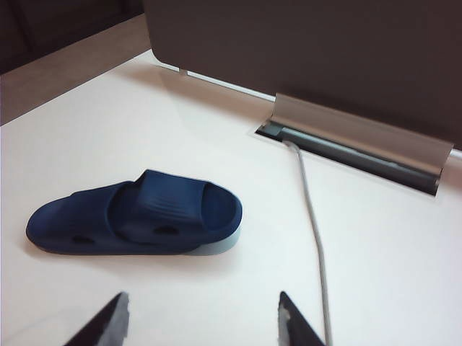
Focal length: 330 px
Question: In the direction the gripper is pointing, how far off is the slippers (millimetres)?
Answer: 285 millimeters

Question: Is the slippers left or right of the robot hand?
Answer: left

